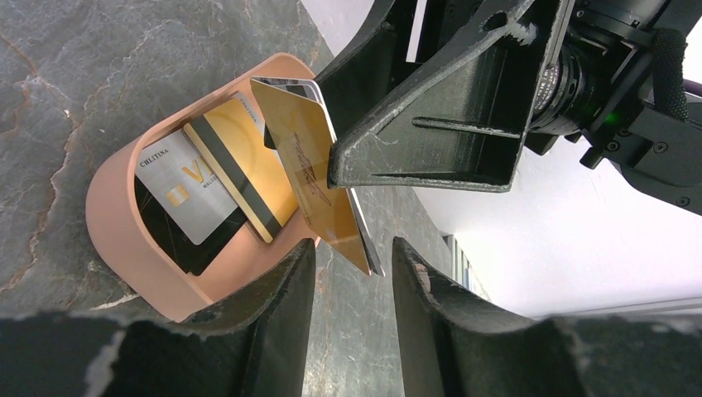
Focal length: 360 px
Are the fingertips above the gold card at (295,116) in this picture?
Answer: No
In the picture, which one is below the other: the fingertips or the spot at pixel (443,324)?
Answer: The spot at pixel (443,324)
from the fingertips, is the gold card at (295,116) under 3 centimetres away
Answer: No
